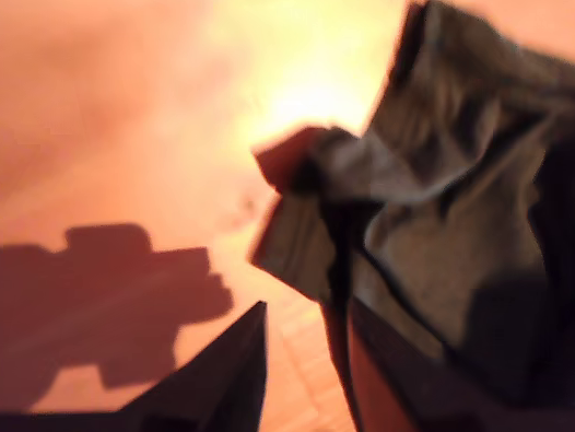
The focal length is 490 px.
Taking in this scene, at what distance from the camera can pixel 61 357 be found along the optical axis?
186 mm

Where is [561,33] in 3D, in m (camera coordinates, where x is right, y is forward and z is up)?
(0.127, 0.228, 0.085)

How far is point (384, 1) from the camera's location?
20.2 cm

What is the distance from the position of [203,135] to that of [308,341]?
98 millimetres

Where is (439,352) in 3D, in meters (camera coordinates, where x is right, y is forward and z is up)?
(0.072, 0.232, -0.064)

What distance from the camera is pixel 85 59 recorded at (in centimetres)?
17.5

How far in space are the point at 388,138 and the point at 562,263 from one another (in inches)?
4.39

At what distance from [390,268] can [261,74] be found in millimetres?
100

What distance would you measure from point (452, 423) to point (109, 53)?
0.539 ft

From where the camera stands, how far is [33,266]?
0.587 ft

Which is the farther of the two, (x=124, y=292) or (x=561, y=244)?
(x=561, y=244)

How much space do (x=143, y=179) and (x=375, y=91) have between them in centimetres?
10.1

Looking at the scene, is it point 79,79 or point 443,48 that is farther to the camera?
point 443,48

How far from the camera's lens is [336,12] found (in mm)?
197

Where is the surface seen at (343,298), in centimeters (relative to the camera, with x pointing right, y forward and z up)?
(2.5, 21.5, -3.6)

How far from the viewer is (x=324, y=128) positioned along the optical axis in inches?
7.97

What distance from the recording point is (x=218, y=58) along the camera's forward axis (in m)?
0.187

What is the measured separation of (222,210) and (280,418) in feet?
0.310

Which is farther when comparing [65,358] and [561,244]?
[561,244]

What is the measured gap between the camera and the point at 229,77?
0.620 feet

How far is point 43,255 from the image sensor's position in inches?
7.07
